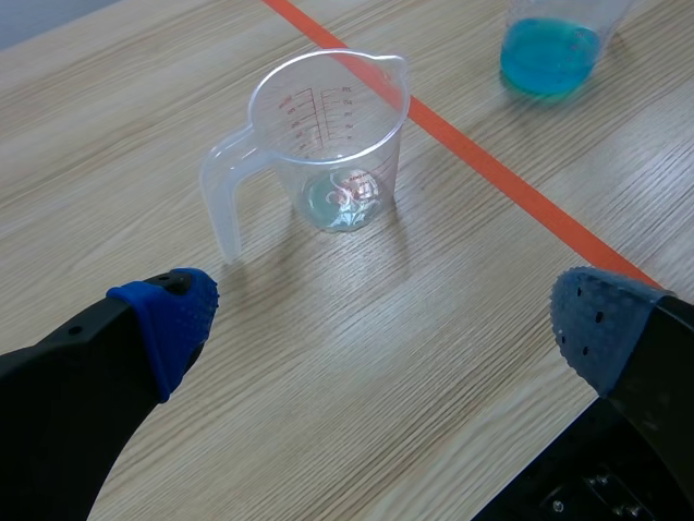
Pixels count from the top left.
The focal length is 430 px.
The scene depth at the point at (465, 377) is 25 cm.
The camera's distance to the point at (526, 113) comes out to 35 cm.
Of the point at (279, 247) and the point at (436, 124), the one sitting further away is the point at (436, 124).
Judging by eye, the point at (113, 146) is 36 cm from the camera.
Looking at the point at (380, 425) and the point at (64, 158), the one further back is the point at (64, 158).
